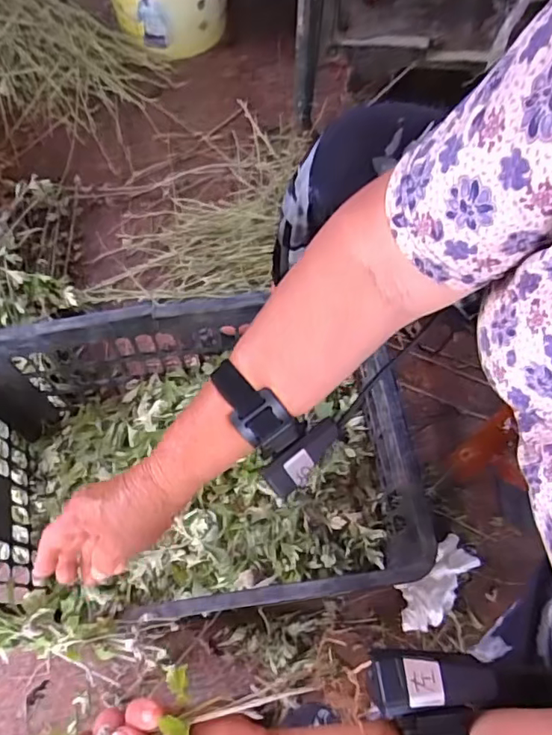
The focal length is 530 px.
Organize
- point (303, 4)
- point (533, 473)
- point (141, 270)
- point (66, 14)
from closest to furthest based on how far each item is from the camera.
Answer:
point (533, 473), point (303, 4), point (141, 270), point (66, 14)

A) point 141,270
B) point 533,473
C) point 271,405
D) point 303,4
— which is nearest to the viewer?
point 533,473

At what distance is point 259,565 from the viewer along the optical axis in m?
0.61

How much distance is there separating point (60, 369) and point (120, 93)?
73.4 cm

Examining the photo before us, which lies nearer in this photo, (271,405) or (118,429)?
(271,405)

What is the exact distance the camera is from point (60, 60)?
117.1cm

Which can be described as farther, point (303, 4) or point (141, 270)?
point (141, 270)

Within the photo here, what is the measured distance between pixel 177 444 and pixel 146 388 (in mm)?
356

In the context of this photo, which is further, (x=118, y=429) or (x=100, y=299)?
(x=100, y=299)

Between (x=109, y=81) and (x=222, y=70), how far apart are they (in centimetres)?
23.7

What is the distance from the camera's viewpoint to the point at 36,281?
0.88 meters

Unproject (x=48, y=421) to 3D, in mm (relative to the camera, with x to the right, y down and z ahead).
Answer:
(-345, 90, 793)

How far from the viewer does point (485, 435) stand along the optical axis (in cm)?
67.5

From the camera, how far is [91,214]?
1047 mm

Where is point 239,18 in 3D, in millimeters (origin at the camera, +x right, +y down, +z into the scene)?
(-83, -731, 1282)

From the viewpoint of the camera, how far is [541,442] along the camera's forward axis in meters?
0.34

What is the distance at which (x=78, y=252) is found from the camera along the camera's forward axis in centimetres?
99.3

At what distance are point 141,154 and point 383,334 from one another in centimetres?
89.5

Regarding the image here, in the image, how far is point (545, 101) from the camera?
24.5cm

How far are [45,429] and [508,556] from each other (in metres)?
0.72

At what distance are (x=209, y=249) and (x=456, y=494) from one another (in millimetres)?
573

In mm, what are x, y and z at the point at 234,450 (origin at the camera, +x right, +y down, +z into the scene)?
(-30, 64, 378)

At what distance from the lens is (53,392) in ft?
2.46
